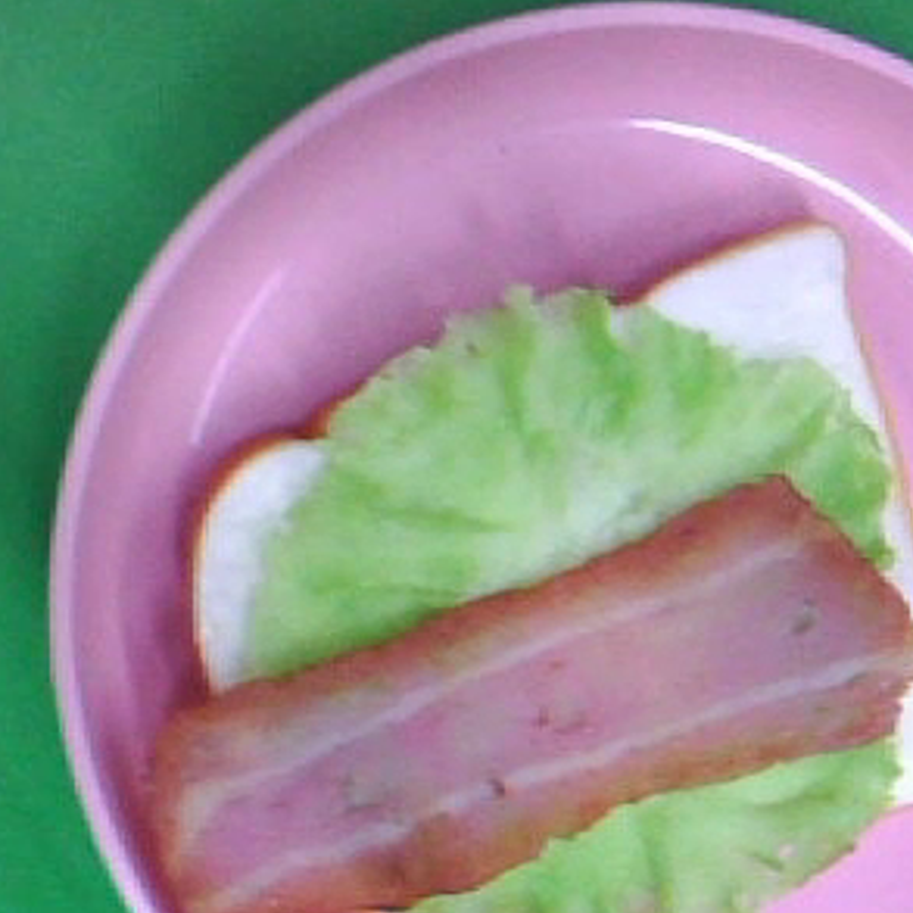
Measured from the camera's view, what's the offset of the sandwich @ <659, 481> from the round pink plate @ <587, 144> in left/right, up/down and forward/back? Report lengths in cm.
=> 1.2 right, 6.0 down, 0.7 back
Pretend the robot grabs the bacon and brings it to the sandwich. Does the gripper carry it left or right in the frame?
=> right
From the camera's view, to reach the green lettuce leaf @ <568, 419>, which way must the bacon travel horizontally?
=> right
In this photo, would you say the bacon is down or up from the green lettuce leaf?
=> down
